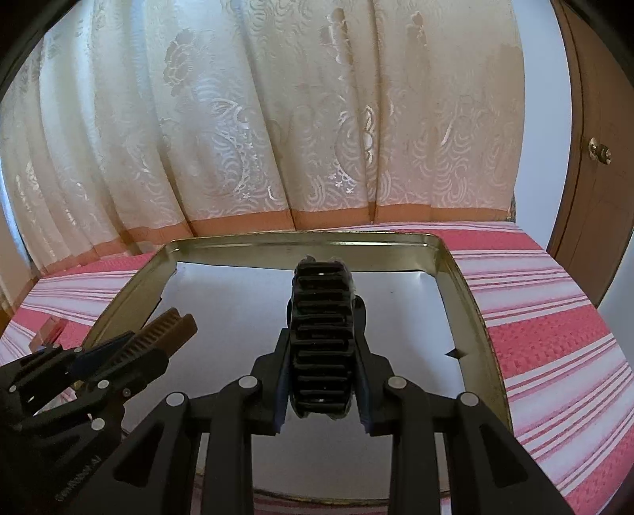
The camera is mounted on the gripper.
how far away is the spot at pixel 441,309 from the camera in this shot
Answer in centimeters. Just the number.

18.6

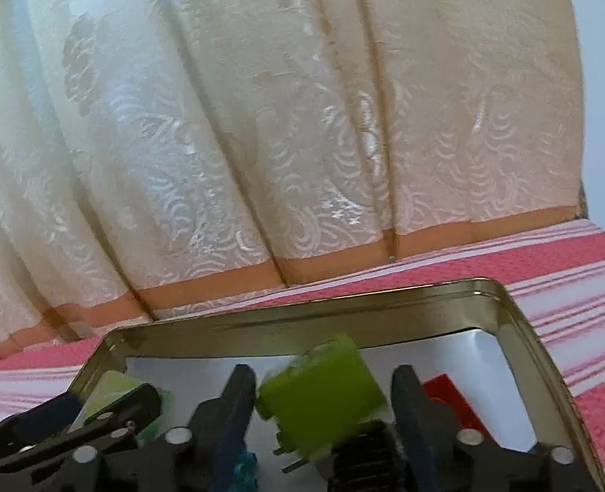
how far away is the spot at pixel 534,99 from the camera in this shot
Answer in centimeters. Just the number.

22.9

